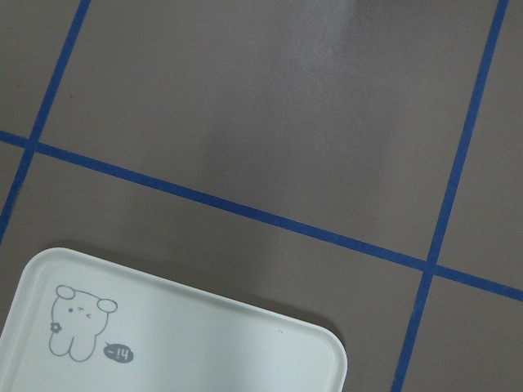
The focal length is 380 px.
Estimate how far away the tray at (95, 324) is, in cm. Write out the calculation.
True size ≈ 27.2 cm
Edges: (6, 320), (299, 320)
Apparent size = 299 − 6 = 293 px
Depth = focal length × true size ÷ apparent size = 380 × 27.2 ÷ 293 = 35.3 cm
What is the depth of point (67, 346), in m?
0.351
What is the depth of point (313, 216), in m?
0.365
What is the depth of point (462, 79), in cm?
37.5
